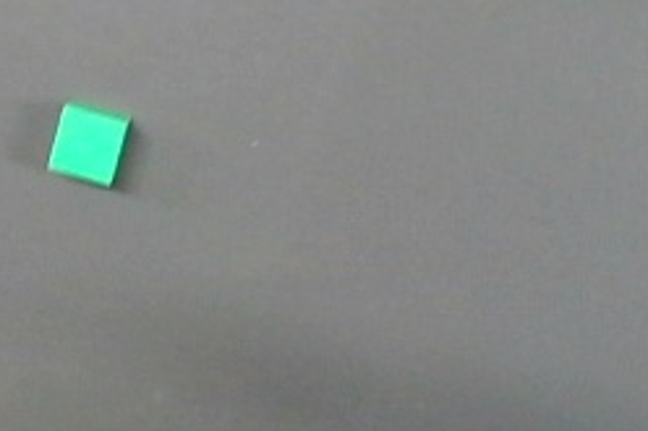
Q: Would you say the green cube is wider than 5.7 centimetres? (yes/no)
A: No.
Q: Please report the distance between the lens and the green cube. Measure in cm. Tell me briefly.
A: Depth: 56.4 centimetres.
